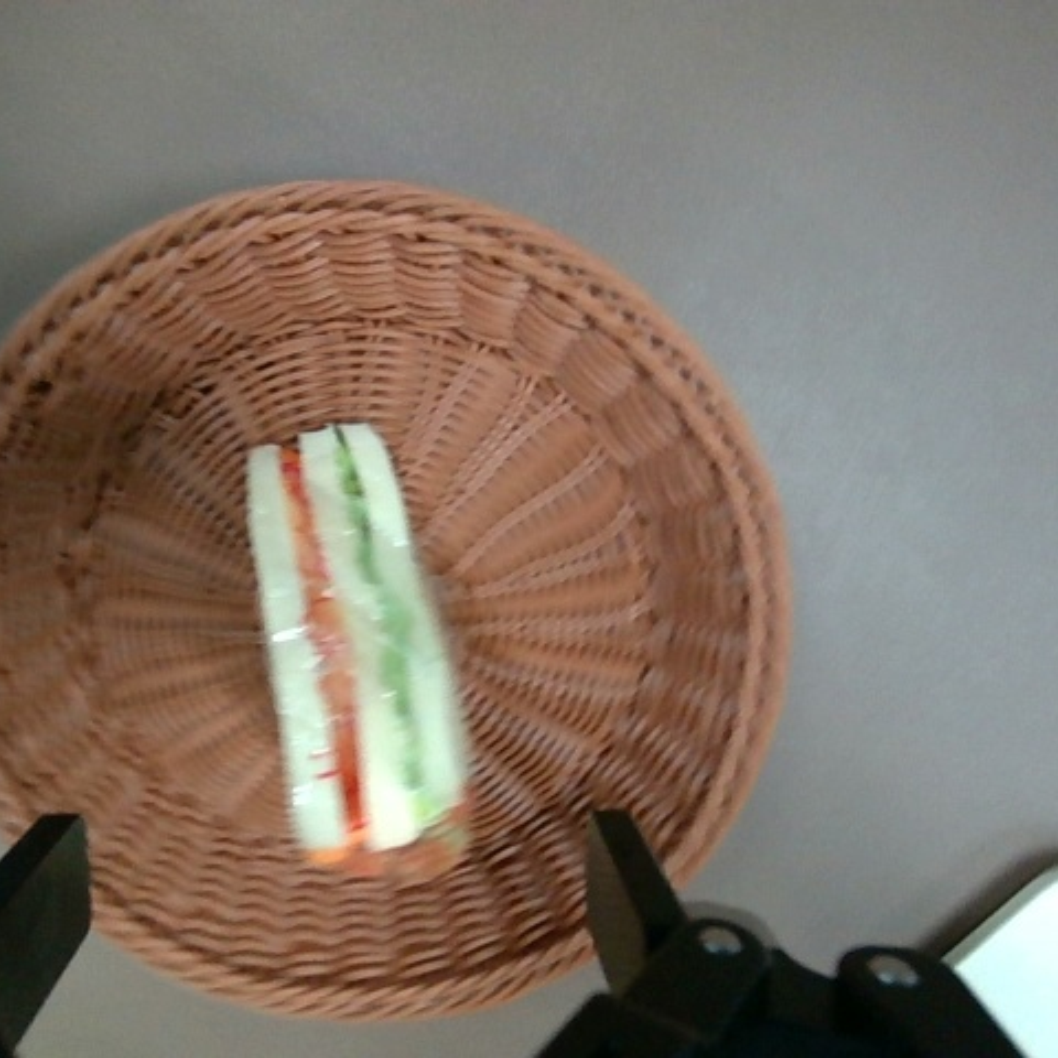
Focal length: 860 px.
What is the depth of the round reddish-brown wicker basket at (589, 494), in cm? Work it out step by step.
Actual span ≈ 29.1 cm
Edge pixels: (357, 184), (357, 1017)
Span in the image = 1017 - 184 = 833 px
Depth = focal length * actual span / span in the image = 860 * 29.1 / 833 = 30.0 cm
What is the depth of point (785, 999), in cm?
10.0
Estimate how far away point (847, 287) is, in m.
0.308
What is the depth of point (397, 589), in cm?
25.9
